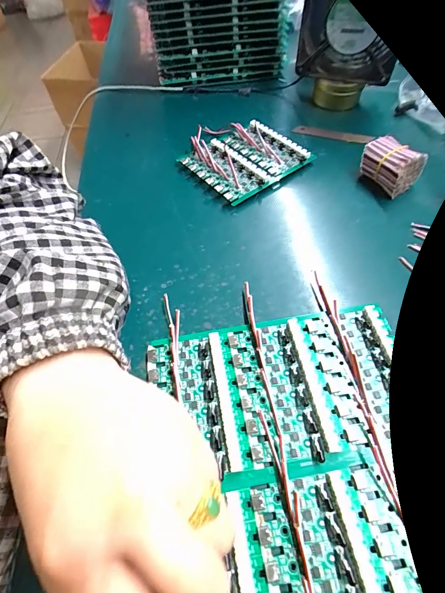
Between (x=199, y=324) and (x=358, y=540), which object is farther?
(x=199, y=324)

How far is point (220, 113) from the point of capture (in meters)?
0.46

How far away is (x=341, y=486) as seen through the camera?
0.621 ft

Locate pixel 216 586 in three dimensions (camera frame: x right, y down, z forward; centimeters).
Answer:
(-0.2, 10.4, 11.3)

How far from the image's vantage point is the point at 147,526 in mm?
108

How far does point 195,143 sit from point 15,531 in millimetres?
386

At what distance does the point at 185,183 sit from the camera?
370 millimetres

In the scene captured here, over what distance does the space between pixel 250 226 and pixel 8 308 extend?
223mm

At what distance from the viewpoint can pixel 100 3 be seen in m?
1.55

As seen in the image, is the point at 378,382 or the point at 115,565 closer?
the point at 115,565

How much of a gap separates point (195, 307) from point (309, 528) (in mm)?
169

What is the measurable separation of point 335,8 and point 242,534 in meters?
0.48

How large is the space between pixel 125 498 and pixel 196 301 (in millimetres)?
177

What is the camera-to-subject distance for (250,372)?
0.23 metres

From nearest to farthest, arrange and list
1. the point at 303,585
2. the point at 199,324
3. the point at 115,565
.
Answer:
the point at 115,565 < the point at 303,585 < the point at 199,324

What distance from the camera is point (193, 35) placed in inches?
16.78

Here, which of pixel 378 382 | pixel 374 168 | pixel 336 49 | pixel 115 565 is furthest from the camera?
pixel 336 49

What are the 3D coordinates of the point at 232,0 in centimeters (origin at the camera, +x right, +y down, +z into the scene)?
(1.2, -35.1, 37.5)

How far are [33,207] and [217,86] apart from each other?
358 mm

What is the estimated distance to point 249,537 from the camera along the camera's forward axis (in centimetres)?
18.2

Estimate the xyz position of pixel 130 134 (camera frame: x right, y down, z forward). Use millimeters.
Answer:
(-130, -229, 447)

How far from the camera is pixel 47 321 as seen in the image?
16.3 cm
